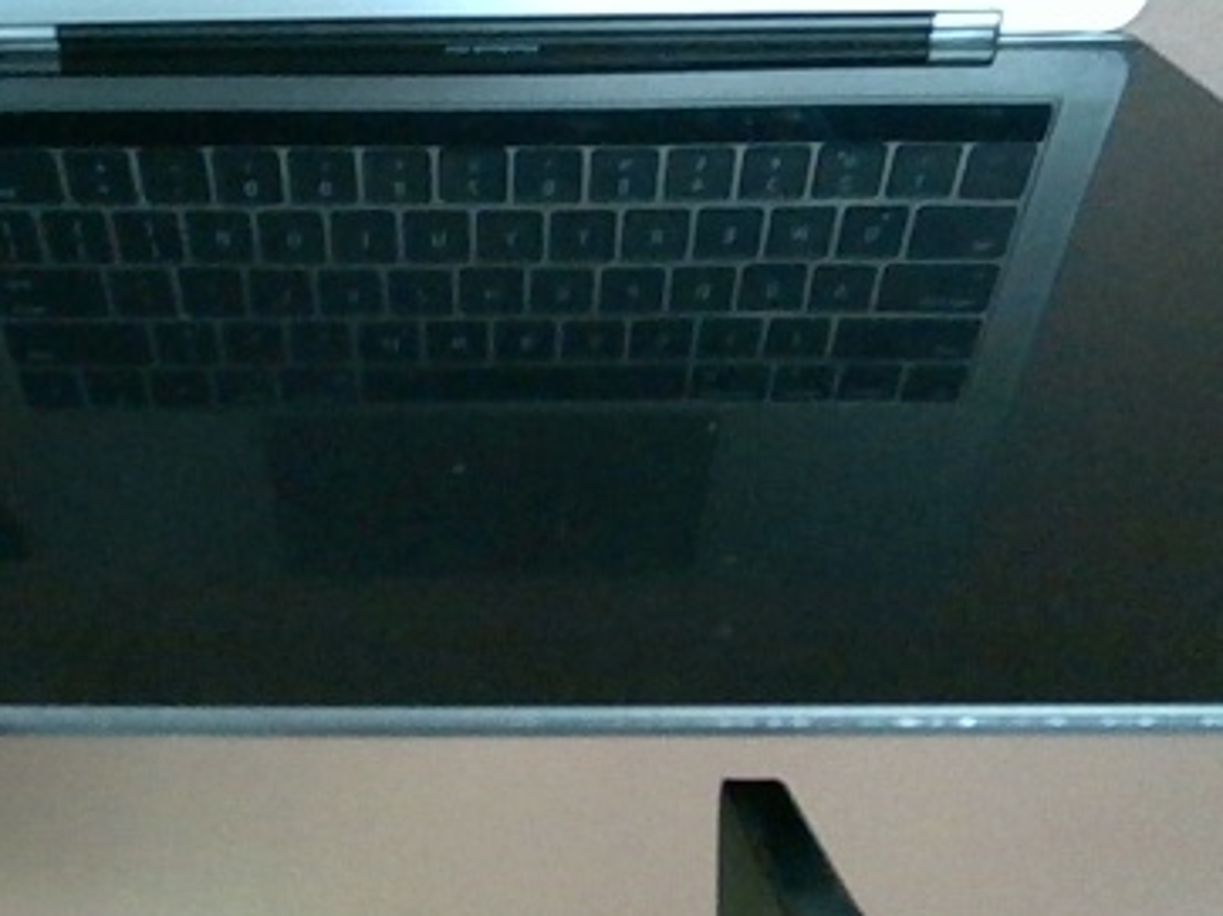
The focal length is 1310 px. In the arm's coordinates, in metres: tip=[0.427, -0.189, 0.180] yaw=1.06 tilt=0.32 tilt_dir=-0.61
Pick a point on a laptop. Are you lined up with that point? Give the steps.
Laptop: at (447, 370)
Where the gripper would land: (403, 275)
Error right in the picture ≈ 0.013 m
Error up in the picture ≈ 0.037 m, ignoring height (the point only appears below the landing spot because of the viewpoint)
Picture right, in the arm's axes = (cos(yaw), sin(yaw)) = (cos(1.06), sin(1.06)) = (0.489, 0.872)
Picture up, in the arm's axes = (-sin(yaw), cos(yaw)) = (-0.872, 0.489)
Move = error right × picture right + error up × picture up = 0.013 × (0.489, 0.872) + 0.037 × (-0.872, 0.489) = (-0.026, 0.029) m
Goal = tip + move = (0.427, -0.189) + (-0.026, 0.029) = (0.401, -0.160) m
Distance to move = √((-0.026)² + 0.029²) = 0.039 m
Lined up (within 0.02 m)? 0.039 ≥ 0.02, so no
